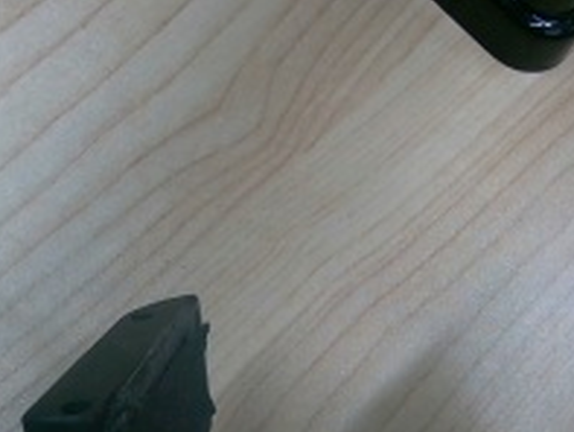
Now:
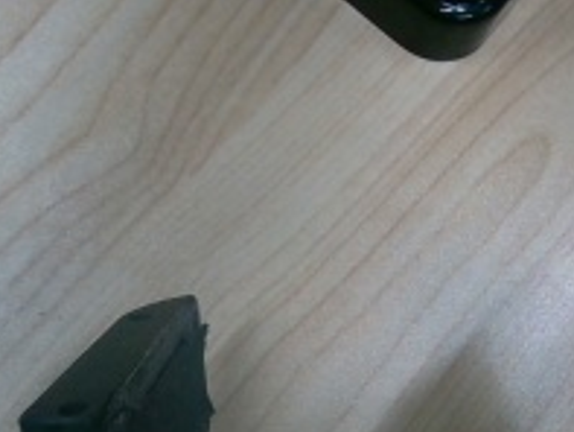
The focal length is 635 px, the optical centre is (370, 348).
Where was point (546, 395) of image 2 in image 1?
out of view
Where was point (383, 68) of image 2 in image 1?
[476, 73]
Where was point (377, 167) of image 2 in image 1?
[466, 160]
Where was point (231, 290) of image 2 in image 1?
[333, 256]
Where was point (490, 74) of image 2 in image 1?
[570, 87]
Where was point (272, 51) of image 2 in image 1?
[380, 51]
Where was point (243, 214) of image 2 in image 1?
[347, 190]
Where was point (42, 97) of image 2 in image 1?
[180, 75]
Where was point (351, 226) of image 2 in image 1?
[440, 209]
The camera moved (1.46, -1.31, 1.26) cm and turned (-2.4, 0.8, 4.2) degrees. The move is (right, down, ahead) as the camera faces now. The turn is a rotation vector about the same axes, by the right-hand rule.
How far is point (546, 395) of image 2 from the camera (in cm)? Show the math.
Match in image 1: out of view, so can't triangulate
Depth by eye ≈ 12.7 cm
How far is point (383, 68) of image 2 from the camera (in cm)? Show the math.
Match in image 1: (476, 73)
Lens distortion: small
Corrected for the turn = (476, 73) rotated by (2.4, -0.8, -4.2) degrees = (447, 35)
Parallax in x = 447 − 383 = 64 px
Pixels from centre = 447 − 370 = 77 px
Depth = (focal length × move right − pixels from centre × move ahead) ÷ parallax = (635 × 1.46 − 77 × 1.26) ÷ 64 = (927.1 − 97.02) ÷ 64 = 830.08 ÷ 64 = 13.0 cm
